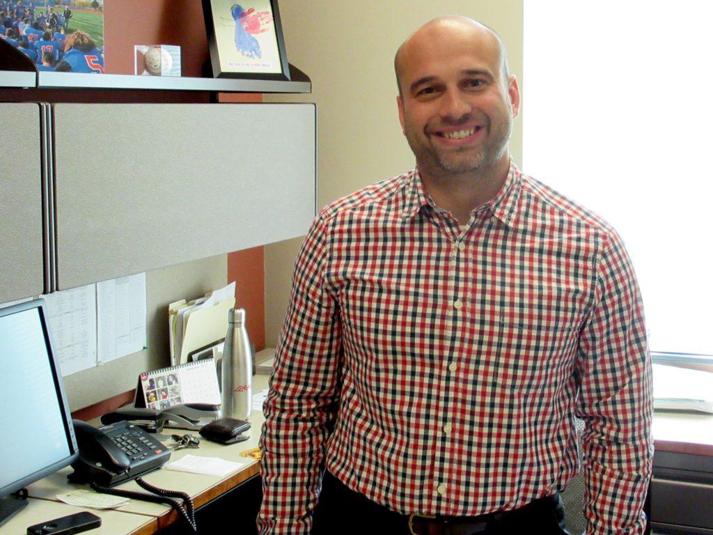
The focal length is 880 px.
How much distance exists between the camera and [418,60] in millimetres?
1576

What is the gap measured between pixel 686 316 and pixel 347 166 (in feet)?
4.01

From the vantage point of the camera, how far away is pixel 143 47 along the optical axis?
2143 millimetres

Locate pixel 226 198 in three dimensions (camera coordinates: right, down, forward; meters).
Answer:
(-0.33, -0.18, 2.26)

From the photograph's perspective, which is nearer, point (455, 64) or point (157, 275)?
point (455, 64)

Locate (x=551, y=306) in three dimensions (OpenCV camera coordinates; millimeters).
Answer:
(328, 65, 1477)

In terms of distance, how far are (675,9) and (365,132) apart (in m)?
1.05

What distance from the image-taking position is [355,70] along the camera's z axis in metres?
2.98

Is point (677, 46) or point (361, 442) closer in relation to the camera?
point (361, 442)

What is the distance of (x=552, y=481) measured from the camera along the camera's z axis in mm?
1503

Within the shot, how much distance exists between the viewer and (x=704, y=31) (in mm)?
2682

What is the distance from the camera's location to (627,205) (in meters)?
2.80

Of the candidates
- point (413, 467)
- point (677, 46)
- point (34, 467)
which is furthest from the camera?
point (677, 46)

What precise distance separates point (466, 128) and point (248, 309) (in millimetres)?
1703

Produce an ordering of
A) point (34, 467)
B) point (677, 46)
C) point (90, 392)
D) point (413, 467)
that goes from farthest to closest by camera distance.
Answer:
1. point (677, 46)
2. point (90, 392)
3. point (34, 467)
4. point (413, 467)

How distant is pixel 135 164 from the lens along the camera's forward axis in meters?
1.93

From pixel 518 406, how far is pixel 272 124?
1.27 metres

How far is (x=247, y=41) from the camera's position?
2.54 meters

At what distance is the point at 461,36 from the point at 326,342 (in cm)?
59

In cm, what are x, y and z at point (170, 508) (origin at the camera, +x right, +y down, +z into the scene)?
(-37, 49, 177)

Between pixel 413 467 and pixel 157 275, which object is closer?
pixel 413 467

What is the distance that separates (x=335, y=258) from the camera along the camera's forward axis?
1574 millimetres

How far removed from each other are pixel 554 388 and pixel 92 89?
124cm
